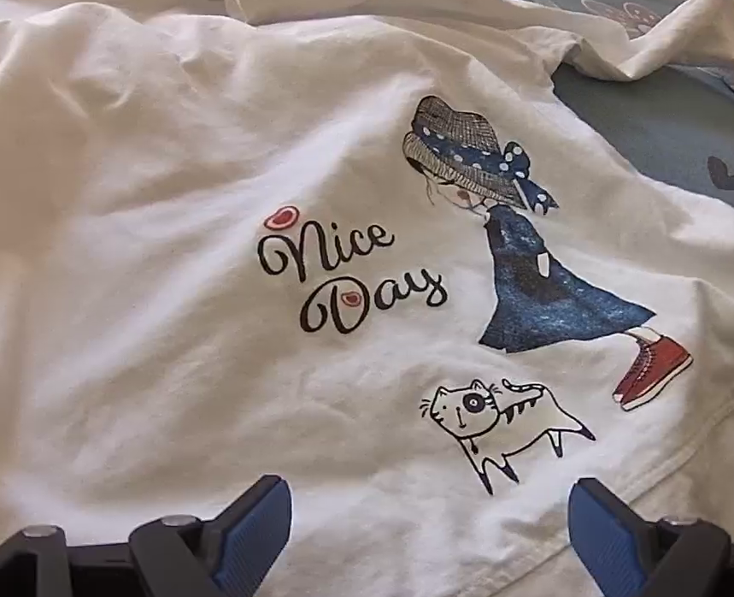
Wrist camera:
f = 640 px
Prompt: Compute the depth of point 97,354 in camera coordinates. Measure in millimetres.
Response: The camera's distance to point 97,354 comes out to 203mm.

Prompt: Which of the two, point 416,356 or point 537,72, is further from the camera?
Response: Of point 416,356 and point 537,72, the one sitting further away is point 537,72.

Prompt: Tell me how far into the scene point 14,3 sits, measured from the camera. Measure in millimetres.
Response: Seen from the camera, point 14,3 lies at a depth of 325mm.

Prompt: What is the distance between the camera and point 704,36 (millimetres)?
Response: The range from the camera to point 704,36 is 468mm.

Prompt: Assess if point 450,336 is at a larger distance from the camera than point 135,8. Return a boolean.
Response: False

Prompt: Distance of point 14,3 relative to point 135,8 (millimetres)?
Response: Going straight from point 135,8 to point 14,3 covers 87mm.

